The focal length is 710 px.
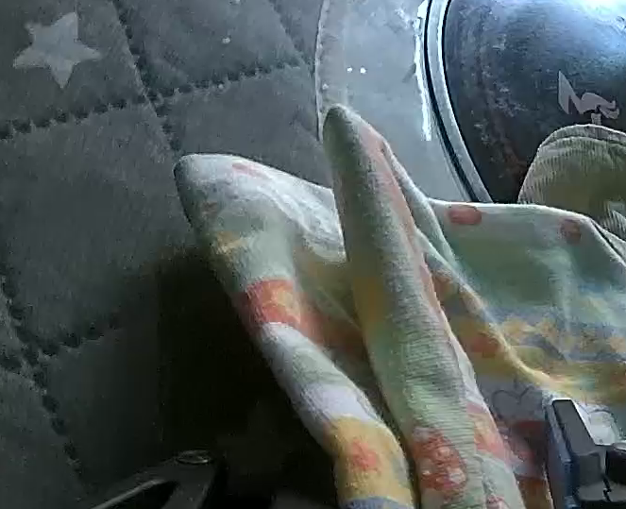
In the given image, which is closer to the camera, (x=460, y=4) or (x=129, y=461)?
(x=129, y=461)

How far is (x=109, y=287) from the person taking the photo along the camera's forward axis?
0.158 m

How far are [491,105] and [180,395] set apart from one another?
15.9 cm

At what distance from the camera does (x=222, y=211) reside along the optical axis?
0.140 meters

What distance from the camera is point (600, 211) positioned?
232mm

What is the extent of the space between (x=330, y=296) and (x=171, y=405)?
0.045 meters

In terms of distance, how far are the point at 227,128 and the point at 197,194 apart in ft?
0.179

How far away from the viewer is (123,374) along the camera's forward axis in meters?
0.151

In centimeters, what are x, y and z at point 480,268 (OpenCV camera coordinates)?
(4.2, 0.4, 17.3)

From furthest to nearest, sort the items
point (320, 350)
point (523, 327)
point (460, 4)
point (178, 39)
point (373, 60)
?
point (460, 4)
point (373, 60)
point (178, 39)
point (523, 327)
point (320, 350)

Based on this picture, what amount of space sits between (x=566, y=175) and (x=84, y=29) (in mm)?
164

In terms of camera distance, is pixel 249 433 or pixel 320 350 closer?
pixel 320 350

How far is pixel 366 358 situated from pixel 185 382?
1.86 inches

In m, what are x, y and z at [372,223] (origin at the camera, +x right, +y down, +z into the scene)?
(0.012, -0.006, 0.142)

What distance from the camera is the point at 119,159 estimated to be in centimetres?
17.3

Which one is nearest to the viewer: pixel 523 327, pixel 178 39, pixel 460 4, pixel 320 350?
pixel 320 350

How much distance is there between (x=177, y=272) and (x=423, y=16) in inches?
5.76

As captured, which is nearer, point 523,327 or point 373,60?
point 523,327

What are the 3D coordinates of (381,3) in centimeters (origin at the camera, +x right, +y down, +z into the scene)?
(2.2, -9.1, 24.4)

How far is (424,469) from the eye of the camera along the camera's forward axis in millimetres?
113

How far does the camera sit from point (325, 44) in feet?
0.727

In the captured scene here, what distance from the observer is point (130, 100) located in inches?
7.12

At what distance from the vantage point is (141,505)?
0.090m
